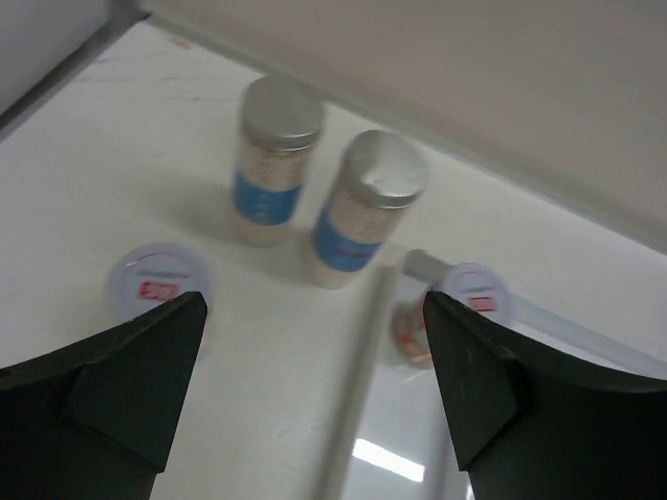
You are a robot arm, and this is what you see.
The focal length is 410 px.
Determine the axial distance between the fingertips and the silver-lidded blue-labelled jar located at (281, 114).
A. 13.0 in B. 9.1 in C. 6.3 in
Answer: C
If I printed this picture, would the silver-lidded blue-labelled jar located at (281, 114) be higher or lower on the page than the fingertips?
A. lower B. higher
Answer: B
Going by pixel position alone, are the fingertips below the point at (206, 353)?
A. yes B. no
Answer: B
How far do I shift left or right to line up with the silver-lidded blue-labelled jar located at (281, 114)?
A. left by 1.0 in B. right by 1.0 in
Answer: A
